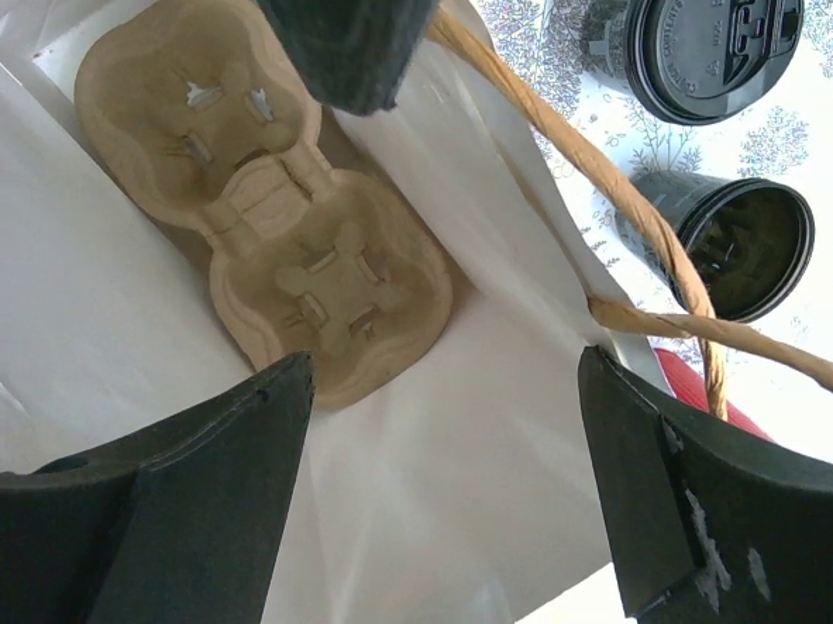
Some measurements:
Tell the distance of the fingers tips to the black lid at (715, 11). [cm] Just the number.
22.8

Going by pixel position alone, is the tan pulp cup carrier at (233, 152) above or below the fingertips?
above

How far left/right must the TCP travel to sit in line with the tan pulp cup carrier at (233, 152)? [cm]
10.0 to the left

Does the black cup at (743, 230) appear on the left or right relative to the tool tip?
right

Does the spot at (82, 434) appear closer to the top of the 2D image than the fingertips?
no

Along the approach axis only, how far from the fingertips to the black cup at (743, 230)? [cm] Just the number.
18.5

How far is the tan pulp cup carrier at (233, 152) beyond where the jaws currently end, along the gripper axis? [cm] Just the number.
13.1

